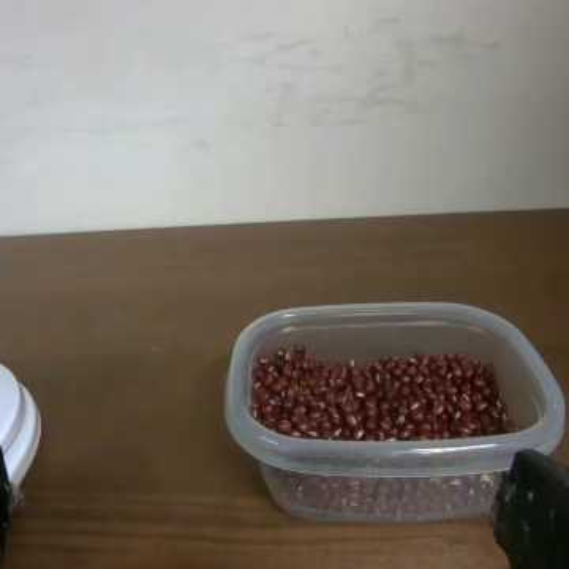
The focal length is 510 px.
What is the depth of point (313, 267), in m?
0.523
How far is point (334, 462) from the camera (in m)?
0.221
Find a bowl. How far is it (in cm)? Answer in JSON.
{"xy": [348, 481], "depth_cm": 24.0}
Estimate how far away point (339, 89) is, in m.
0.554
